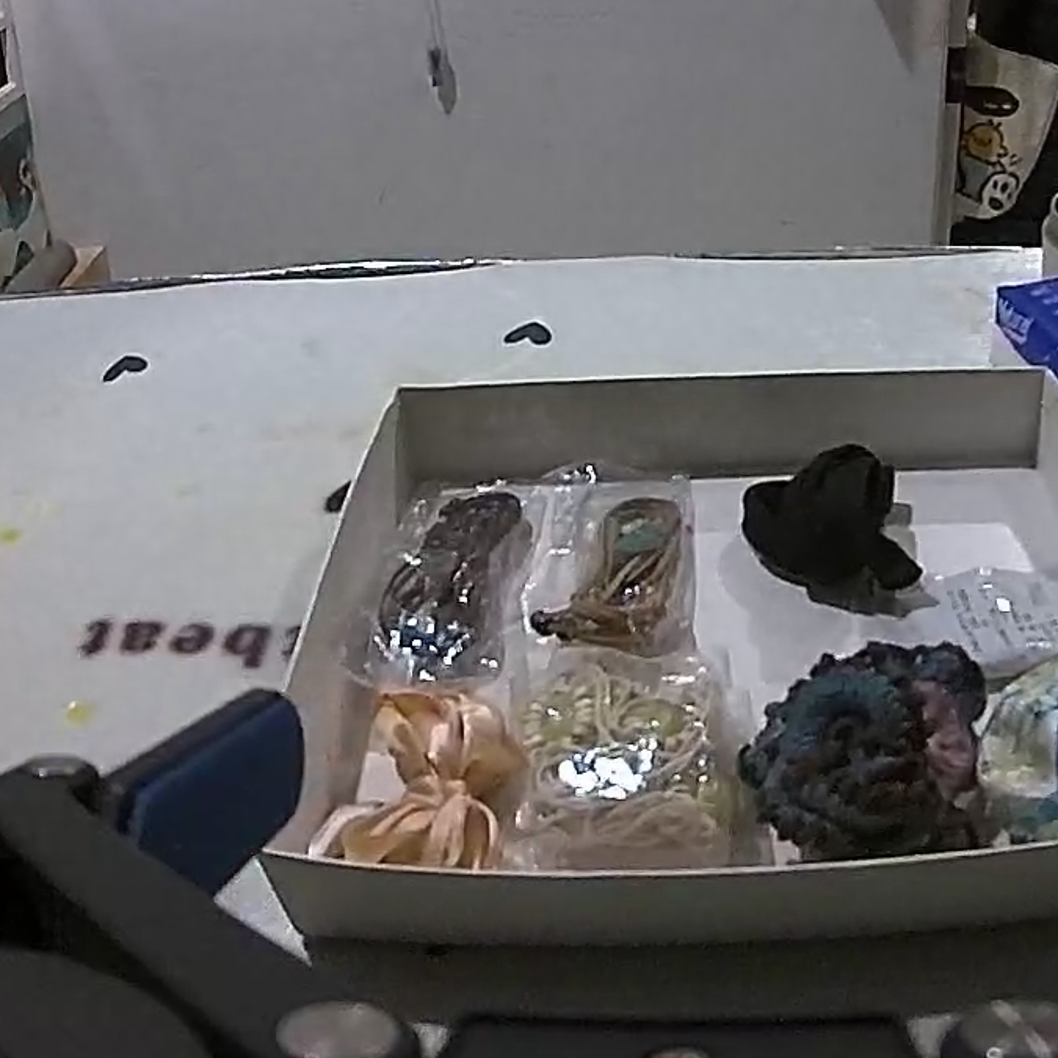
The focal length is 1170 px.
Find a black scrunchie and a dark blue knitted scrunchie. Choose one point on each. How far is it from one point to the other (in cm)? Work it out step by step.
Black scrunchie: at (822, 522), depth ~ 49.0 cm
Dark blue knitted scrunchie: at (867, 751), depth ~ 36.3 cm
Difference in the image plane ~ 6.3 cm
Depth difference = 49.0 - 36.3 = 12.7 cm
Distance = sqrt(difference in the image plane**2 + depth difference**2) = sqrt(6.3**2 + 12.7**2) = 14.2 cm
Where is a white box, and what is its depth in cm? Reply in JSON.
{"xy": [710, 403], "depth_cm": 55.9}
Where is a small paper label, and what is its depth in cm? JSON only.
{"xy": [1003, 607], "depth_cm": 47.0}
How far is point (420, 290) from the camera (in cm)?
74.9
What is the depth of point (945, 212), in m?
1.462
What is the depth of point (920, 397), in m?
0.558
